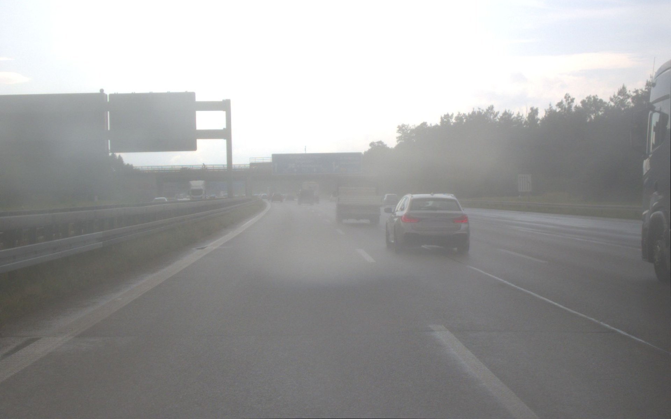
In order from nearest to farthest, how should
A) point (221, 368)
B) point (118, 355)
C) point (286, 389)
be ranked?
point (286, 389), point (221, 368), point (118, 355)

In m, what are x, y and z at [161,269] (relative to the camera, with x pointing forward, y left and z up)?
(23.03, 3.31, -1.22)

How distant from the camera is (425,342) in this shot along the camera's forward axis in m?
12.1

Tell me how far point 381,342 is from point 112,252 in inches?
554

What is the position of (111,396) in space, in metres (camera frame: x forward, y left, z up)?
(8.70, 1.61, -1.38)

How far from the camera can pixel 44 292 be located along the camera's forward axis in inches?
618

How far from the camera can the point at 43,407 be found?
835 cm

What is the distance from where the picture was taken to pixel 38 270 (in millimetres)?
18459

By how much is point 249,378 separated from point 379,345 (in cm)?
242

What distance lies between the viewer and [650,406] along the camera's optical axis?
27.7 feet

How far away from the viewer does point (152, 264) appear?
951 inches

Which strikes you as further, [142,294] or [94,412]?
[142,294]

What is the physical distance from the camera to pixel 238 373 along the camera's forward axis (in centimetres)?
993

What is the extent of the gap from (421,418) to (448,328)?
5.12 metres

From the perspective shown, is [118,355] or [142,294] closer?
[118,355]

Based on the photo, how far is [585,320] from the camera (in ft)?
45.7

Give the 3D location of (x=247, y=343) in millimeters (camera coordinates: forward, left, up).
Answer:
(12079, 864, -1387)

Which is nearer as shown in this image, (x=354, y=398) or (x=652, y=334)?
(x=354, y=398)

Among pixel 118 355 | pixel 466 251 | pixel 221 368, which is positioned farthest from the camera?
pixel 466 251

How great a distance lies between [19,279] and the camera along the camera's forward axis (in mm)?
17442

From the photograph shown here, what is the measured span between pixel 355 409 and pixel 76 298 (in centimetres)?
904

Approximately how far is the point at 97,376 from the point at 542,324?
5.66 metres

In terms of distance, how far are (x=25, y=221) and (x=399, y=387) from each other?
928 centimetres
